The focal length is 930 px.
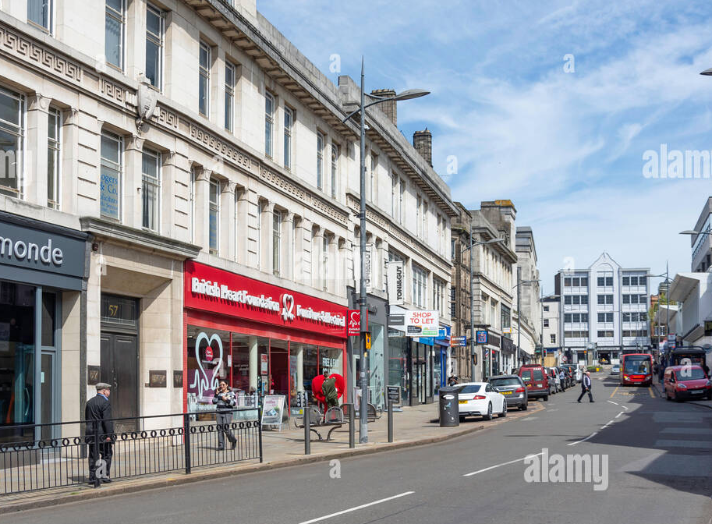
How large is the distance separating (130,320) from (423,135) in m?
35.8

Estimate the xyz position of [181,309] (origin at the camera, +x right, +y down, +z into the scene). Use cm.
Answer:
(-455, 123, 2402)

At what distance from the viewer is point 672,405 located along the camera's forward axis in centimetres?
4207

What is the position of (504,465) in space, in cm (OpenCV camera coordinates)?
(278, 381, 1721)

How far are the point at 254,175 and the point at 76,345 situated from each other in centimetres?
1032

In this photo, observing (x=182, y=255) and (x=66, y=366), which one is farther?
(x=182, y=255)

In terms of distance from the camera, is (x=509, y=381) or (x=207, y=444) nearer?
(x=207, y=444)

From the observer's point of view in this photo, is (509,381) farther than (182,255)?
Yes

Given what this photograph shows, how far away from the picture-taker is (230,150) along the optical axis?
89.7 feet

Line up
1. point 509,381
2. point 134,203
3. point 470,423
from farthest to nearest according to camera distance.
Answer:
point 509,381, point 470,423, point 134,203

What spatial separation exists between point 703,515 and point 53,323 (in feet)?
45.8

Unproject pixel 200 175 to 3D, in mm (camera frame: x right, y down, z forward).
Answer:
(-4306, -2385, 25733)

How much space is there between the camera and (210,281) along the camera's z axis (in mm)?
25749

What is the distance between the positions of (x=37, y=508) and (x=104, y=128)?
10949mm

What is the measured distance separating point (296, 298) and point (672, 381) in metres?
23.3

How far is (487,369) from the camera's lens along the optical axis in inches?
2805

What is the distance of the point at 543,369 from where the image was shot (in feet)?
173

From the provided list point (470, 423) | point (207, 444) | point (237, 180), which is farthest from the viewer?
point (470, 423)

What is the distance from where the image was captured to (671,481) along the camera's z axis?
14.5 metres

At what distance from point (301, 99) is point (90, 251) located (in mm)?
14274

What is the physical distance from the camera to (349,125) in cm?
3650

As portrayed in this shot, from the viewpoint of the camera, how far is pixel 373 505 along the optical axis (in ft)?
39.8

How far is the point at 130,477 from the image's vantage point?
15800mm
